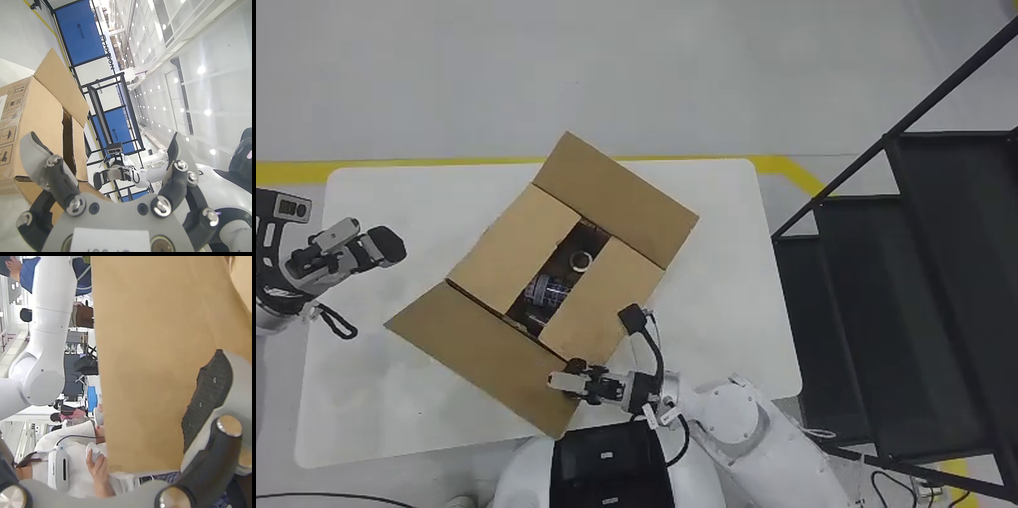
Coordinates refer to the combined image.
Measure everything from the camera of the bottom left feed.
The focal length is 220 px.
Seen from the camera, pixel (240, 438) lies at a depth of 76 mm.
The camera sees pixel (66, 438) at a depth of 978 mm.
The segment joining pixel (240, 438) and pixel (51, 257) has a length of 419 mm.
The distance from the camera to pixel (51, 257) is 364 mm.
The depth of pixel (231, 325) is 133 mm.
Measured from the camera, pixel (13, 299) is 5874 mm away.
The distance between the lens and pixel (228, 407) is 81 mm.
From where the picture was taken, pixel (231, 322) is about 133 mm away.
